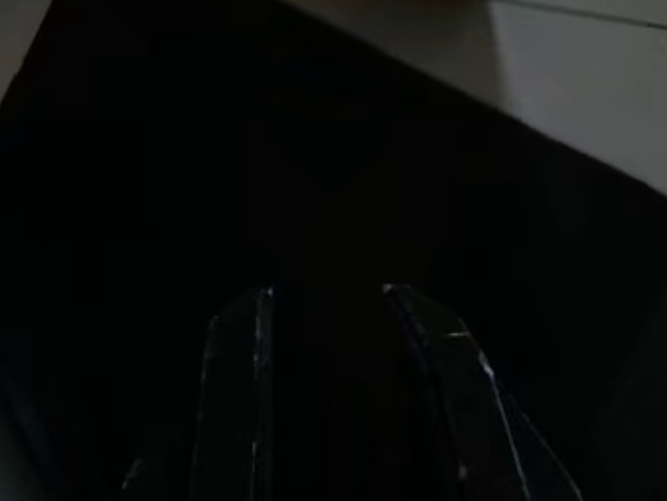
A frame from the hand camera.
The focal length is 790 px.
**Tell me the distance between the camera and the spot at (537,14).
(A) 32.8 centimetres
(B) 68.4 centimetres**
(B)

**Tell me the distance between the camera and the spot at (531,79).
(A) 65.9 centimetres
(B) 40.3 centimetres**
(A)

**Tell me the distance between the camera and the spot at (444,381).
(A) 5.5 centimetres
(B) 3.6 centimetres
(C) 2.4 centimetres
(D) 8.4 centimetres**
(D)

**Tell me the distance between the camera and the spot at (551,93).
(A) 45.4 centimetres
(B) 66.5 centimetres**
(B)

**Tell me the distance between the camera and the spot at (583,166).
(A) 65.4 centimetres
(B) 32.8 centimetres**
(A)

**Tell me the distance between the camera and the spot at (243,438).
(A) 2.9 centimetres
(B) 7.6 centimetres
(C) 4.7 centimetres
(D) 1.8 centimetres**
(B)

